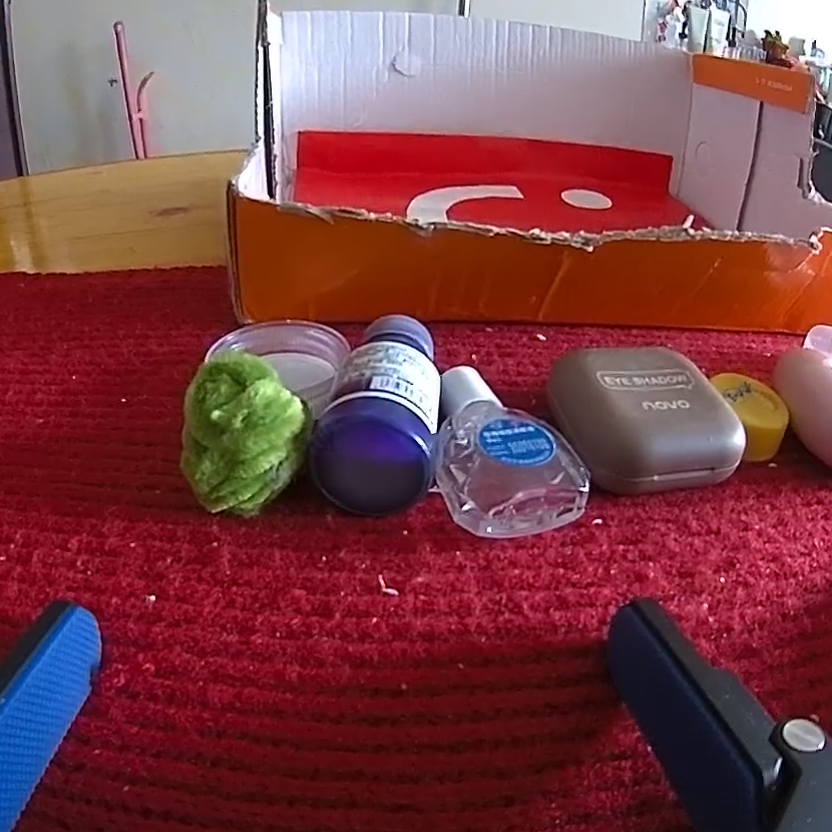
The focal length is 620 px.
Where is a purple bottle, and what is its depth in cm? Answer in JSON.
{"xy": [381, 418], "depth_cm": 12.9}
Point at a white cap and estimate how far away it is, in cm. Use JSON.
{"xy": [464, 387], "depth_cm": 15.5}
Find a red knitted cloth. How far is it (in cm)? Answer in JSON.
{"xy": [353, 780], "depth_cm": 9.3}
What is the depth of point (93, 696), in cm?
10.3
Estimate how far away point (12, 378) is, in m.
0.190
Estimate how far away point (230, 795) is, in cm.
9.0
